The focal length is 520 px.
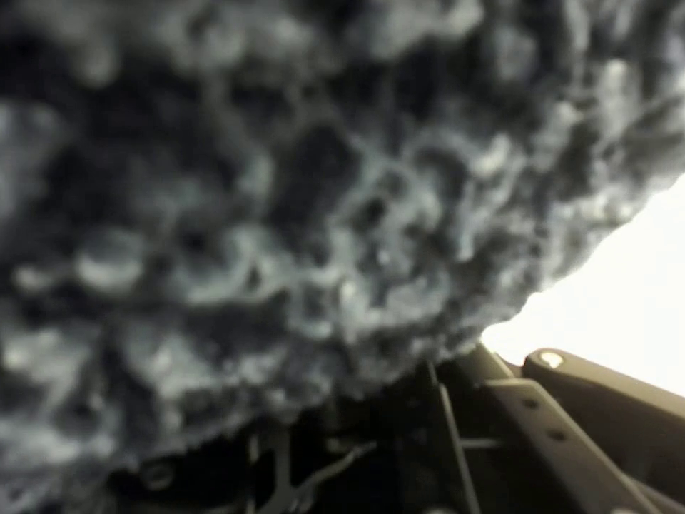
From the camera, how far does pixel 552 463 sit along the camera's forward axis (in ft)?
0.27

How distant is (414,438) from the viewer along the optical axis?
0.292 ft

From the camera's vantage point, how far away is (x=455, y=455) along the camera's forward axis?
8.5cm

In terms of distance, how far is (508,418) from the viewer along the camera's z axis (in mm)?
96

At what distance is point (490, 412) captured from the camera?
10.2cm

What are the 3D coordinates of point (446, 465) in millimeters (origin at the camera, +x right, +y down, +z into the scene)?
(16, 32, 81)

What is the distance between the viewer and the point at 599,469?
3.17 inches

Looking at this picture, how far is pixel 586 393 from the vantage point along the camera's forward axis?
0.12 m

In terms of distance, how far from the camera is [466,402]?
0.12 m

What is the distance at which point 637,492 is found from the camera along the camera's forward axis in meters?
0.08
